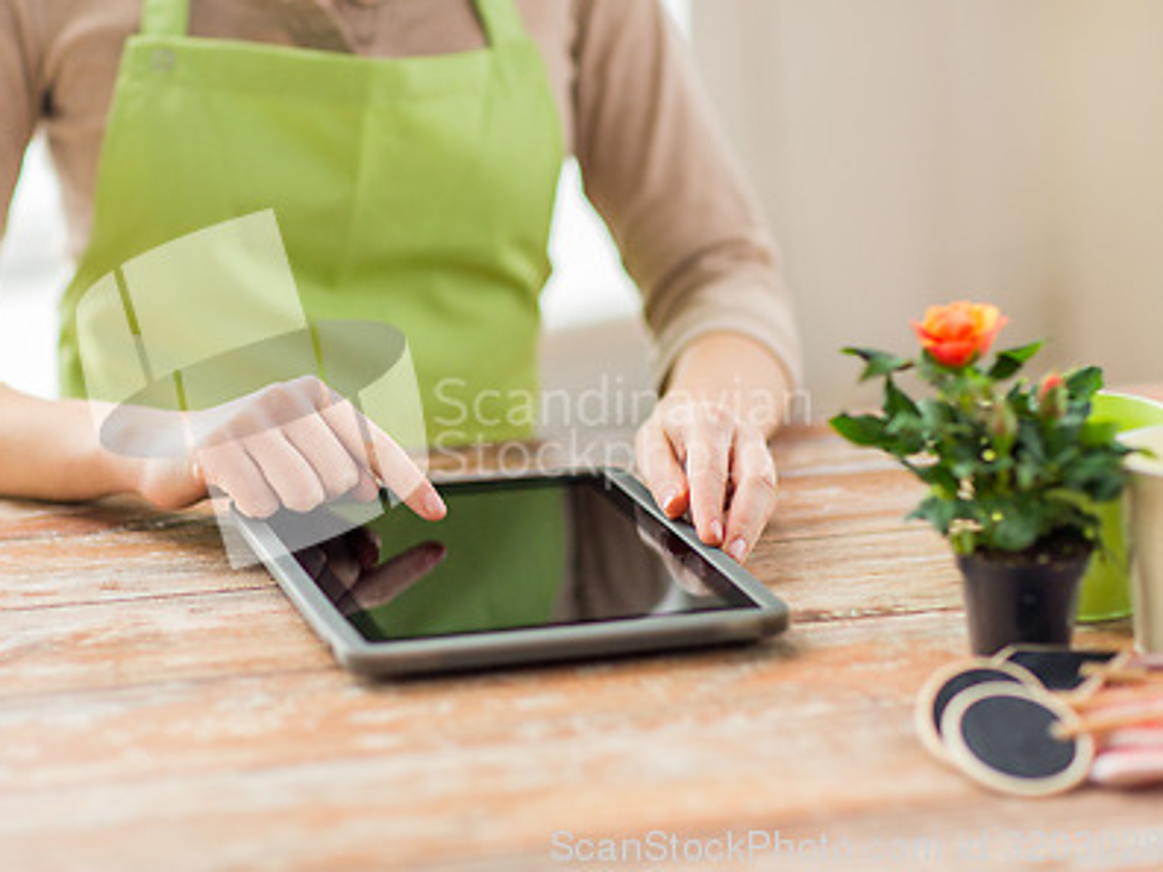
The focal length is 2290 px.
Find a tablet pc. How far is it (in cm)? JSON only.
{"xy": [512, 576], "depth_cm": 124.9}
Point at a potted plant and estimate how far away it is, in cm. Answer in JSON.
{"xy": [997, 468], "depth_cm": 108.9}
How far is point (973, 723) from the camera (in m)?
1.061
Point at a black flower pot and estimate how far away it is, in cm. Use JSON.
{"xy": [1020, 600], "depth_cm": 112.3}
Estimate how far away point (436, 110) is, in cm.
176.3
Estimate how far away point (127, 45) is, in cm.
169.2
